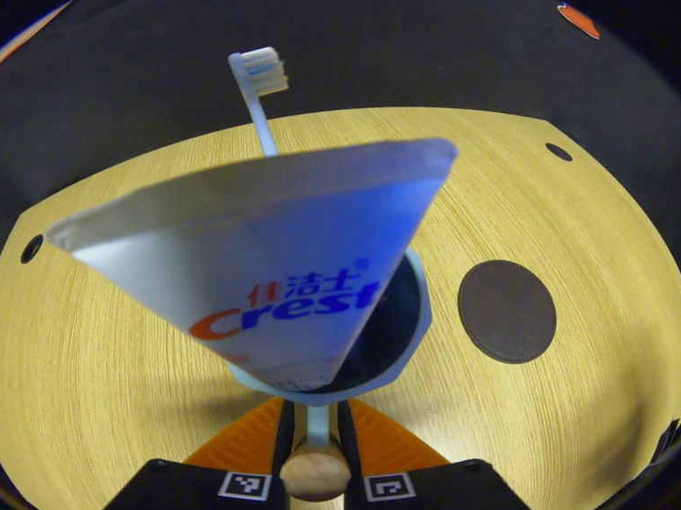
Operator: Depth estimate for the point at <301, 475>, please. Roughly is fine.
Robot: around 6 cm
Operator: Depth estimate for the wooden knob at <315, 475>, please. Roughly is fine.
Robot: around 6 cm
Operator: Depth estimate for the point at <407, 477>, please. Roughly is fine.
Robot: around 6 cm
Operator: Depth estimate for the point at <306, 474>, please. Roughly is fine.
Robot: around 6 cm
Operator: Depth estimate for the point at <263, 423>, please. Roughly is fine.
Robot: around 10 cm
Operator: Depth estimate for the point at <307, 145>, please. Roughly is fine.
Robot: around 35 cm
